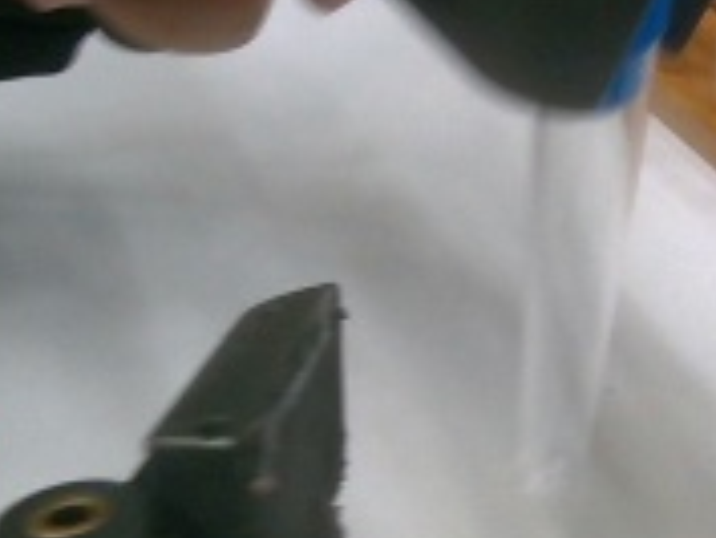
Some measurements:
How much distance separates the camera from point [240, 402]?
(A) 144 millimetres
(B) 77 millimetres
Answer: B
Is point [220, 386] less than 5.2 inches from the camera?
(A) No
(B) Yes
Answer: B
